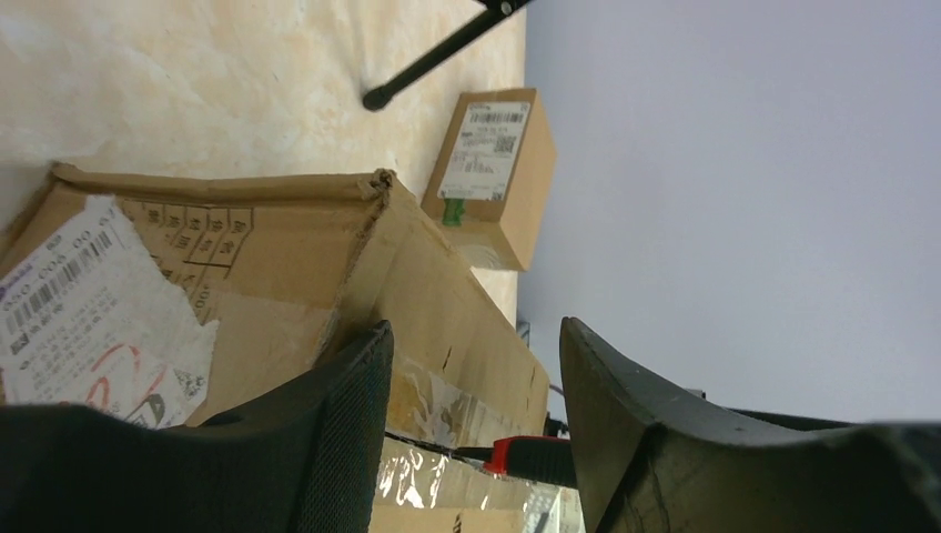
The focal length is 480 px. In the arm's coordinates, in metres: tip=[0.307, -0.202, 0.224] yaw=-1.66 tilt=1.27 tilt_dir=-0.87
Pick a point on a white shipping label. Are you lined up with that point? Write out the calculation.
White shipping label: pixel (482, 161)
Going straight down, the gripper lands at: (397, 319)
Gap right in the image ~ 0.349 m
Gap up in the image ~ 0.086 m
Image right, in the arm's axes = (cos(yaw), sin(yaw)) = (cos(-1.66), sin(-1.66)) = (-0.089, -0.996)
Image up, in the arm's axes = (-sin(yaw), cos(yaw)) = (0.996, -0.089)
Move = gap right * image right + gap up * image up = 0.349 * (-0.089, -0.996) + 0.086 * (0.996, -0.089) = (0.055, -0.355) m
New position = tip + move = (0.307, -0.202) + (0.055, -0.355) = (0.362, -0.557) m
Distance to move = sqrt(0.055**2 + (-0.355)**2) = 0.359 m
Lined up (within 0.02 m)? 0.359 >= 0.02, so no
